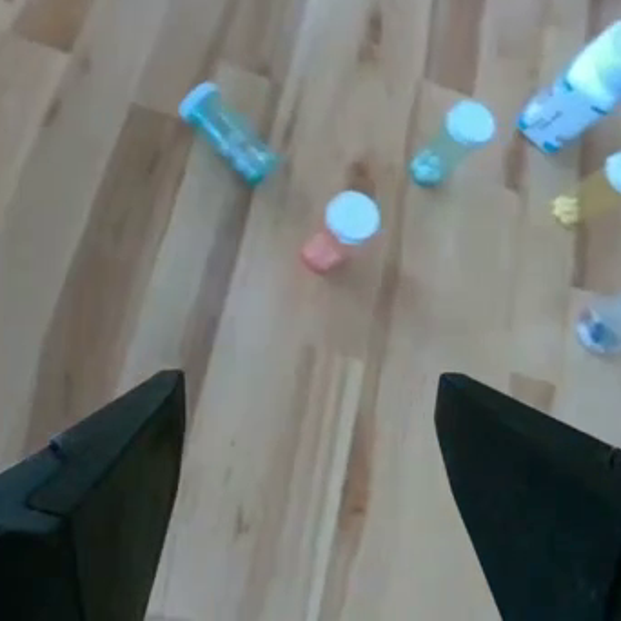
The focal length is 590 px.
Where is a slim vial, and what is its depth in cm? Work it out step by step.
Pixel: (206, 113)
Opposite edges: (190, 92), (270, 172)
Size in the image = sqrt((270 - 190)^2 + (172 - 92)^2) = 113 px
Physical size: about 6.6 cm
Distance from the camera = focal length * physical size / size in the image = 590 * 6.6 / 113 = 34.5 cm
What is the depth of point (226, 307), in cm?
33.9
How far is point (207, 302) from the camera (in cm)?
33.8
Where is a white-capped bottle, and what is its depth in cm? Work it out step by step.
Pixel: (618, 60)
Opposite edges: (572, 64), (611, 110)
Size in the image = sqrt((611 - 572)^2 + (110 - 64)^2) = 60 px
Physical size: about 3.8 cm
Distance from the camera = focal length * physical size / size in the image = 590 * 3.8 / 60 = 37.4 cm
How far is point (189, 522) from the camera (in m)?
0.30
